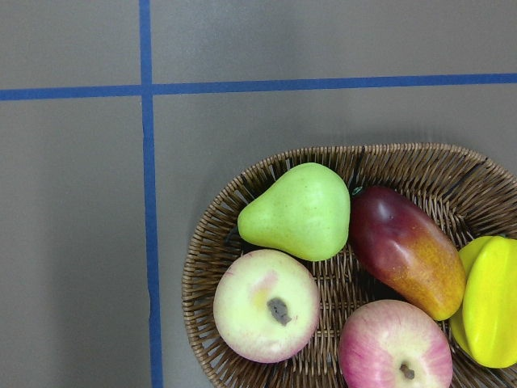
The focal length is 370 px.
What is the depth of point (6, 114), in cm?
33.3
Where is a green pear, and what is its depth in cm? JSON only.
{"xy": [300, 216], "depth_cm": 26.9}
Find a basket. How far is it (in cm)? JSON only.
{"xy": [467, 193], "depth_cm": 32.7}
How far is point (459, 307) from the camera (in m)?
0.287
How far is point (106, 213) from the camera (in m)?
0.333
